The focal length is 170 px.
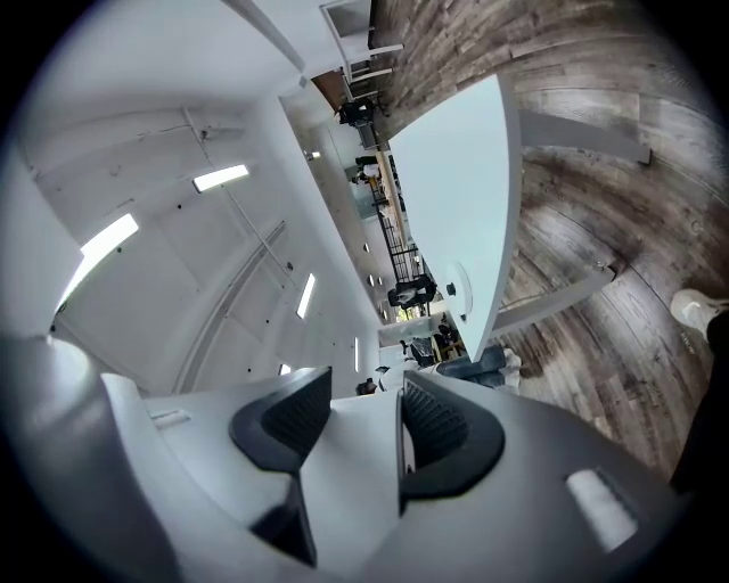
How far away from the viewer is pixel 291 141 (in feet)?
9.080

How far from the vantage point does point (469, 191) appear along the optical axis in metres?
0.230

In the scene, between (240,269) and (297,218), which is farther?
(297,218)

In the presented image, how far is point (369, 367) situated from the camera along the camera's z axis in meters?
5.728

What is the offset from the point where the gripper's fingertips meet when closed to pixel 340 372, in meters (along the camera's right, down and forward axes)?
(-0.934, 2.798, 5.298)

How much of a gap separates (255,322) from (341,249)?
9.307 feet

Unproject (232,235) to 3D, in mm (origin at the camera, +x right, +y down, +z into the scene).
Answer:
(-2326, -917, 2451)

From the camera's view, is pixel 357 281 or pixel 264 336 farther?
pixel 357 281

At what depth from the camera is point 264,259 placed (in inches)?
121.02

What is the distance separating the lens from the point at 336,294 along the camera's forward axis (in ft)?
19.146

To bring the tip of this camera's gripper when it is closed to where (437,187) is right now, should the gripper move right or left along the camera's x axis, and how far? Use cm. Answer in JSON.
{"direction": "right", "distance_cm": 17.2}

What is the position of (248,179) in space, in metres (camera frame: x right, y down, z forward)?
(-2.500, -2.292, 2.830)

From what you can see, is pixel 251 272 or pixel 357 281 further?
pixel 357 281

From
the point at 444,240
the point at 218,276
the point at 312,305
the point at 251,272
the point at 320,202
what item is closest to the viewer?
the point at 444,240

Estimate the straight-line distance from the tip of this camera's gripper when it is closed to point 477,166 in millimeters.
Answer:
278

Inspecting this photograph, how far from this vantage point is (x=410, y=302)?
9.510 ft

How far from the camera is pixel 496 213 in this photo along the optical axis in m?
0.184

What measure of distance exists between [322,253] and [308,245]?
1.529 feet

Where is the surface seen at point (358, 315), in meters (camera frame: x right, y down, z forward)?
(-0.373, 1.064, 6.526)

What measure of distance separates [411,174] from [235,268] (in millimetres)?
2983

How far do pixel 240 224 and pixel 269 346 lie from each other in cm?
234.9

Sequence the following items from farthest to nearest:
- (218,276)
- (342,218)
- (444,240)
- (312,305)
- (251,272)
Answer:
(342,218) → (312,305) → (251,272) → (218,276) → (444,240)

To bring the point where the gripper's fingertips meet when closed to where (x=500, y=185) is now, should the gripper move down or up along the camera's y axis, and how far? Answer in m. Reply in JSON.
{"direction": "up", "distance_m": 0.174}

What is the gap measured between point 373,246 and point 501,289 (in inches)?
244.00

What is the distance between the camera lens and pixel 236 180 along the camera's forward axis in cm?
250.1

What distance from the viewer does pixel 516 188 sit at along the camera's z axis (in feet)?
0.467

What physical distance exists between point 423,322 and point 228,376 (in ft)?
18.559
